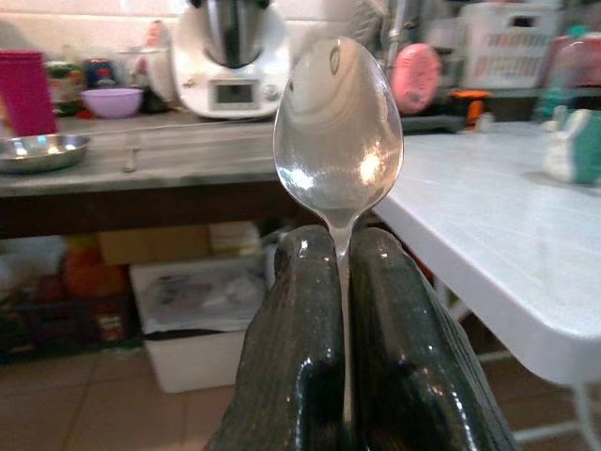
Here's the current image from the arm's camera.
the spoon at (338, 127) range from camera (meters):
0.119
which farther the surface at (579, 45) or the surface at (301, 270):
surface at (579, 45)
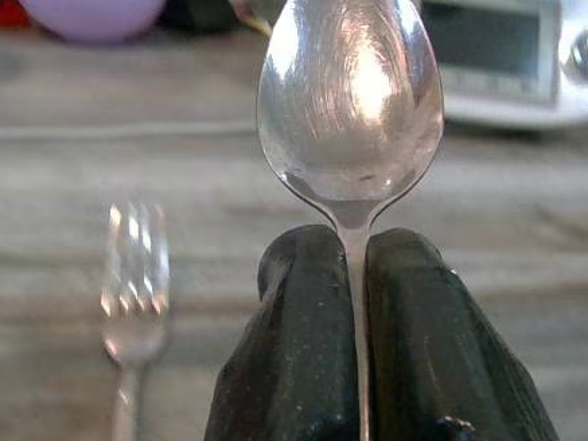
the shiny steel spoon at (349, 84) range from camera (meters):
0.116
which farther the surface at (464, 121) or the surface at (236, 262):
surface at (464, 121)
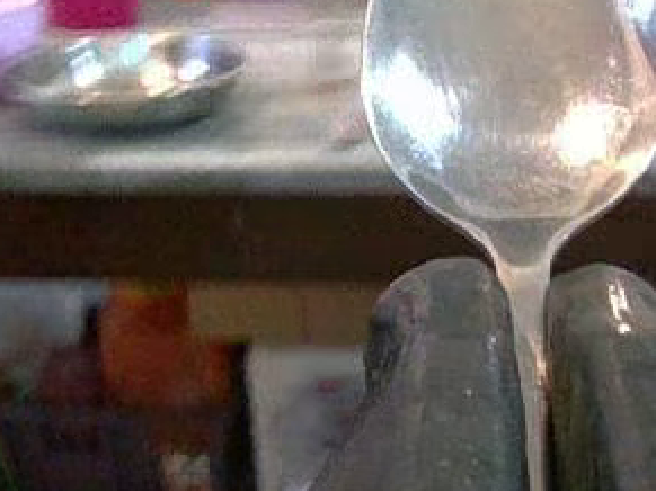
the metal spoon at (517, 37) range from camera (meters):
0.119
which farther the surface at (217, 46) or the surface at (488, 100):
surface at (217, 46)
